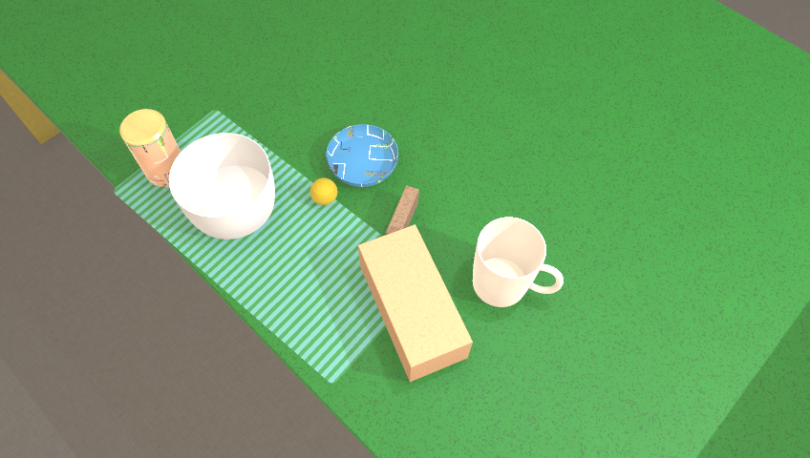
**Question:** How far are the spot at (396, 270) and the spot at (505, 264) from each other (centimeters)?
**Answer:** approximately 18.5 centimetres

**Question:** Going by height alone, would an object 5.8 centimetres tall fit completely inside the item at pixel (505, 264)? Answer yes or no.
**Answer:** yes

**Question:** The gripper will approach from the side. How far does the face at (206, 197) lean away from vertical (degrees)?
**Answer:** approximately 90 deg

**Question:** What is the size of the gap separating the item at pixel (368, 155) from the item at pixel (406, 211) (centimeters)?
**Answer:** approximately 4.0 centimetres

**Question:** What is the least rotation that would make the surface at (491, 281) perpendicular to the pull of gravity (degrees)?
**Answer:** approximately 89 deg

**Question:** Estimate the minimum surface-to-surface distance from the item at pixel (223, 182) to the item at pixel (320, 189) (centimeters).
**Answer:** approximately 5.4 centimetres

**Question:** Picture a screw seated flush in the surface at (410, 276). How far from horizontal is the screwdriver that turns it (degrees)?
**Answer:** approximately 90 deg

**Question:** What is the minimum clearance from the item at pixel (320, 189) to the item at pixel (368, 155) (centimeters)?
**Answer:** approximately 1.1 centimetres

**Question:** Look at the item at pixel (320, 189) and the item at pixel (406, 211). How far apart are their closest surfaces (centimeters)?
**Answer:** approximately 10.0 centimetres

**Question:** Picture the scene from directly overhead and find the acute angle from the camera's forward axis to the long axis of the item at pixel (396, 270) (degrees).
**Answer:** approximately 24 deg

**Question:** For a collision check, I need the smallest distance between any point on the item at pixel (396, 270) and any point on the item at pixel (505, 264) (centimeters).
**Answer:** approximately 5.0 centimetres

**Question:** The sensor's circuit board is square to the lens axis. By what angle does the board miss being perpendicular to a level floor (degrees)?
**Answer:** approximately 62 deg

